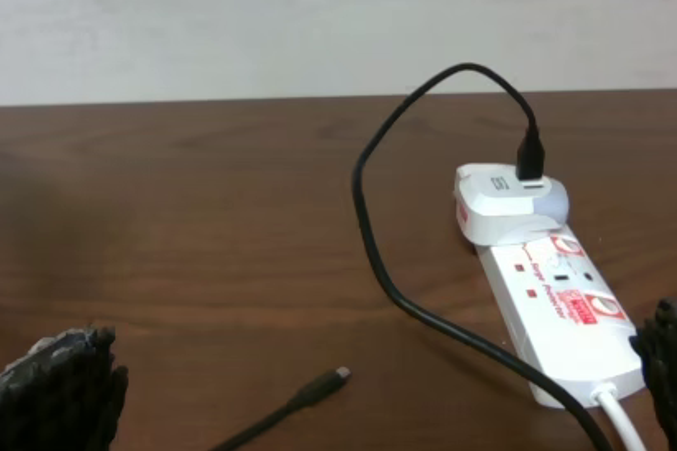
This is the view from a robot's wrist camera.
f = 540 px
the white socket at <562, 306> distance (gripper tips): 9.2 in.
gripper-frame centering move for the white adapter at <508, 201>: Right 3.7 in / down 3.6 in.
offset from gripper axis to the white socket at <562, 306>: Right 4.4 in / down 4.8 in.
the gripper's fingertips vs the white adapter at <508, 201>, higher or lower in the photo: Lower.
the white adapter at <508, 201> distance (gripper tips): 10.6 in.
